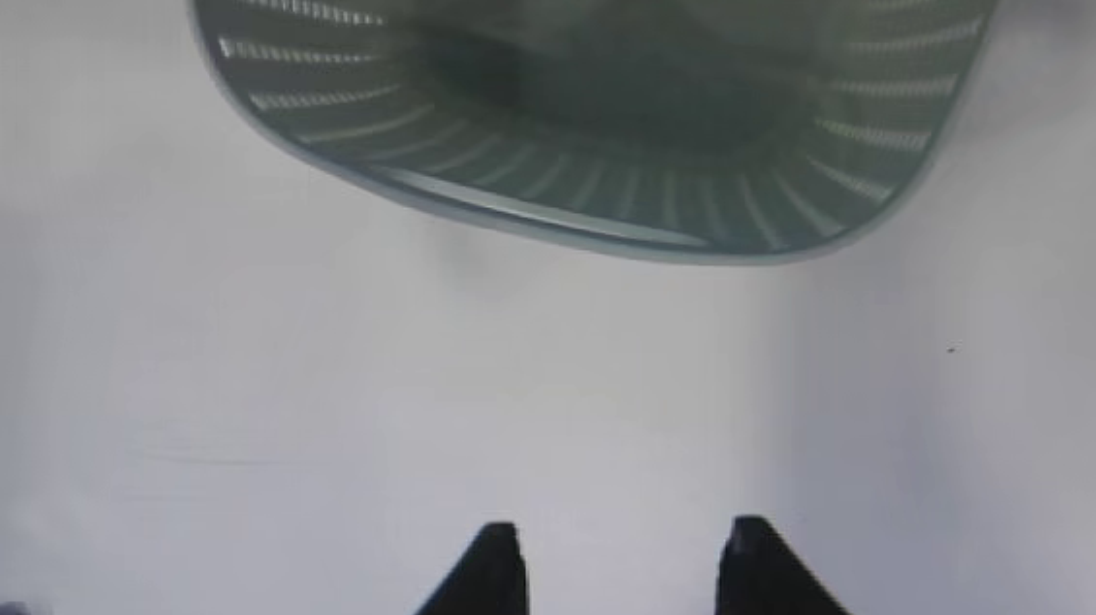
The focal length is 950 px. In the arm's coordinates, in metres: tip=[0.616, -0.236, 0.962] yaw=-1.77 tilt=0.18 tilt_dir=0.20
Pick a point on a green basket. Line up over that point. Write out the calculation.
Green basket: at (674, 88)
Where the gripper would land: (644, 294)
Gap right in the image ≈ 0.008 m
Gap up in the image ≈ 0.058 m
Image right, in the arm's axes = (cos(yaw), sin(yaw)) = (cos(-1.77), sin(-1.77)) = (-0.198, -0.980)
Image up, in the arm's axes = (-sin(yaw), cos(yaw)) = (0.980, -0.198)
Move = gap right × image right + gap up × image up = 0.008 × (-0.198, -0.980) + 0.058 × (0.980, -0.198) = (0.055, -0.019) m
Goal = tip + move = (0.616, -0.236) + (0.055, -0.019) = (0.671, -0.255) m
Length of the move = √(0.055² + (-0.019)²) = 0.058 m
Already lined up (within 0.02 m)? 0.058 ≥ 0.02, so no
